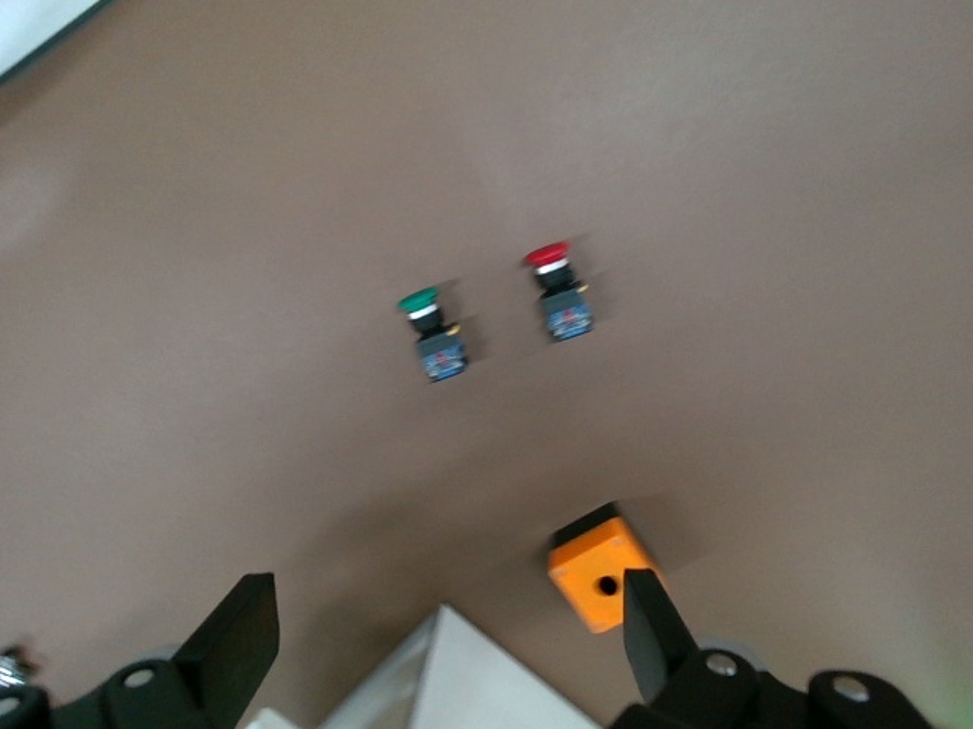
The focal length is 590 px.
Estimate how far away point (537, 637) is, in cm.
61.8
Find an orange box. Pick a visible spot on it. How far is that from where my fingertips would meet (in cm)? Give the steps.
Where the fingertips would meet: at (451, 580), depth ≈ 16.4 cm
Orange box: at (593, 553), depth ≈ 51.6 cm
Forward = object depth - fingertip depth = 51.6 - 16.4 = 35.2 cm
Right of the fingertips ≈ 10.2 cm
Down from the fingertips ≈ 10.4 cm
Straight-line distance = sqrt(forward^2 + right^2 + down^2) = sqrt(35.2^2 + 10.2^2 + 10.4^2) = 38.1 cm
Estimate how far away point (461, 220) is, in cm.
51.0
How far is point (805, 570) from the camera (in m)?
0.56
